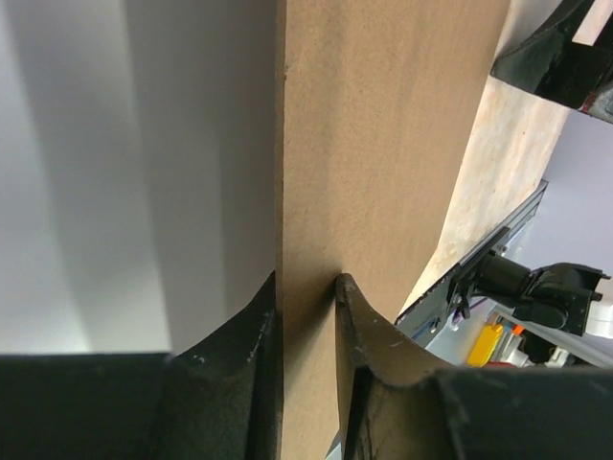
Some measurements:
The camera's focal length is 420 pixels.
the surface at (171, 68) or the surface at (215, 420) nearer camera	The surface at (215, 420)
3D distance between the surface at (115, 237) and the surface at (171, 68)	0.059 m
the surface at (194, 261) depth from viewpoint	0.173 m
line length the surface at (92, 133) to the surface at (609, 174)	0.842 m
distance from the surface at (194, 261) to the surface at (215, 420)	0.127 m
